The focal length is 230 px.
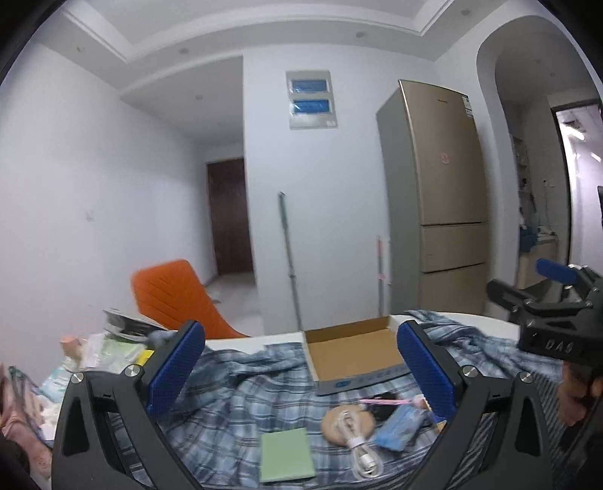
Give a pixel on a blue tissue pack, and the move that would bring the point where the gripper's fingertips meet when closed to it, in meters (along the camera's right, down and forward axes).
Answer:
(399,428), offset (0.131, 0.196, 0.091)

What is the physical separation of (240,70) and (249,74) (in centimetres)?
40.4

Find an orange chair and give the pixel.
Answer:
[177, 297]

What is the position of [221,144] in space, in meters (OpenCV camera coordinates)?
(-1.491, -2.065, 3.817)

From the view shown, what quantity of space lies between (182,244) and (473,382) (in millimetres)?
3353

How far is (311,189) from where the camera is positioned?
1.502 m

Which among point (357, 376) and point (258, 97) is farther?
point (258, 97)

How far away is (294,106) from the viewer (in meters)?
1.391

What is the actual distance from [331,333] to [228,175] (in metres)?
4.024

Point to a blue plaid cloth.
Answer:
(241, 400)

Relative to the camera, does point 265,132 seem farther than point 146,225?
No

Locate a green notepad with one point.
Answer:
[286, 454]

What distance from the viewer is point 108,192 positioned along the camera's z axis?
1.427 m

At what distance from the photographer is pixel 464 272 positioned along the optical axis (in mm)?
1099

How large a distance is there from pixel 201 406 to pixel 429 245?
117.7 cm

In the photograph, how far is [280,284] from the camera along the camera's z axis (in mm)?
1592

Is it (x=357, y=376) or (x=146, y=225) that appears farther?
(x=146, y=225)

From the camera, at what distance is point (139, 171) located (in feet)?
6.202

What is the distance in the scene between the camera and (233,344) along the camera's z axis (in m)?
0.576

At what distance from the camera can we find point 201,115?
7.855 feet

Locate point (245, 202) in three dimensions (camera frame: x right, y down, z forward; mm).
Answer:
(-1001, -935, 4010)

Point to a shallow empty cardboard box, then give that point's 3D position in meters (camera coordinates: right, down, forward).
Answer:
(354, 354), at (0.121, 0.227, 0.481)

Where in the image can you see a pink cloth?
(22,400)
